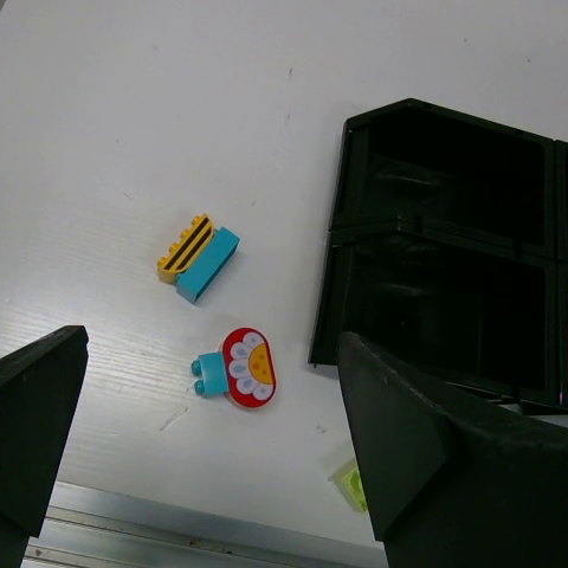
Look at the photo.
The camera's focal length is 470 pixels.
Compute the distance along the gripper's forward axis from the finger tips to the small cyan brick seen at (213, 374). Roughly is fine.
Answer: 0.10 m.
